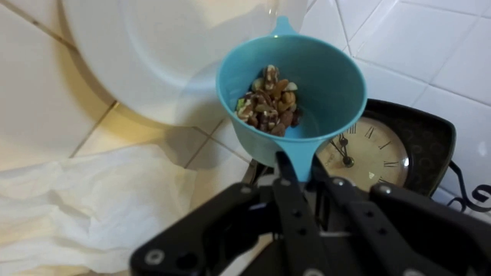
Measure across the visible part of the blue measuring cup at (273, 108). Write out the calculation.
Real span ≈ 9.3 cm
Opposite edges: (242, 147), (328, 43)
Apparent span = √((328 − 242)² + (147 − 43)²) = 135 px
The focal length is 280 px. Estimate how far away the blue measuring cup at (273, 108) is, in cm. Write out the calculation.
Distance from the camera = focal length × real span ÷ apparent span = 280 × 9.3 ÷ 135 = 19.3 cm
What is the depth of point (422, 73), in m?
0.374
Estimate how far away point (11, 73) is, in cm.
18.1
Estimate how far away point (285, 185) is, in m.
0.124
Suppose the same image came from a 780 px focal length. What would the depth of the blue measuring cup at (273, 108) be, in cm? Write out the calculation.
Distance from the camera = focal length × real span ÷ apparent span = 780 × 9.3 ÷ 135 = 53.7 cm
